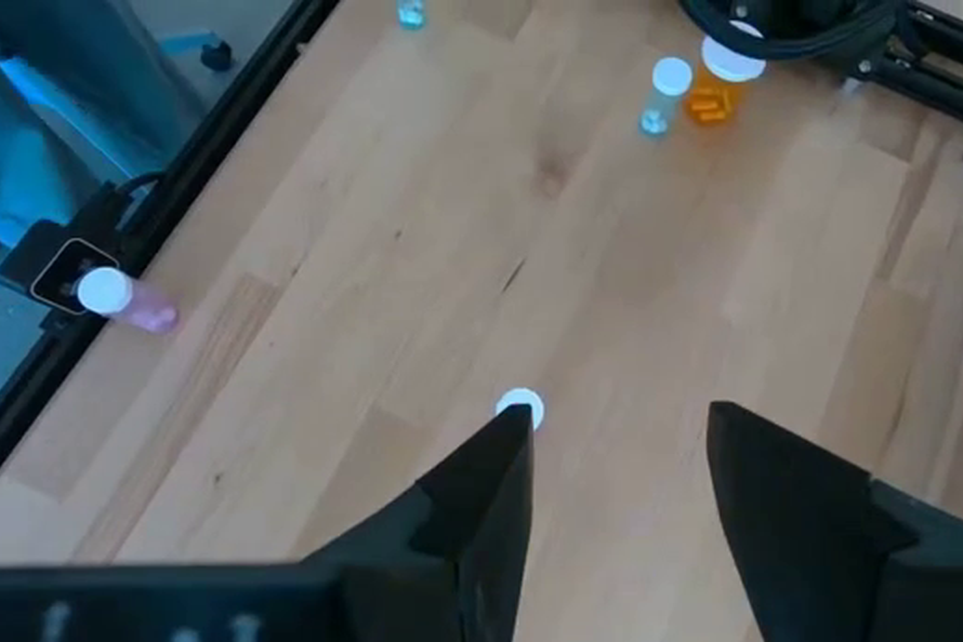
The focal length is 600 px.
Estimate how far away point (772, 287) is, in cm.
44.3
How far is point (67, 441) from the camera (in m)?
0.386
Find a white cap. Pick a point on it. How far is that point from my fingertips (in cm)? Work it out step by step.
Where the fingertips would meet: pixel (621, 433), depth ≈ 10.9 cm
White cap: pixel (106, 287), depth ≈ 35.1 cm
Ahead = object depth − fingertip depth = 35.1 − 10.9 = 24.2 cm
Right of the fingertips ≈ -28.1 cm
Down from the fingertips ≈ -4.4 cm
Distance = √(ahead² + right² + down²) = √(24.2² + (-28.1)² + (-4.4)²) = 37.3 cm
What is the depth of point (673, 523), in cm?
39.5
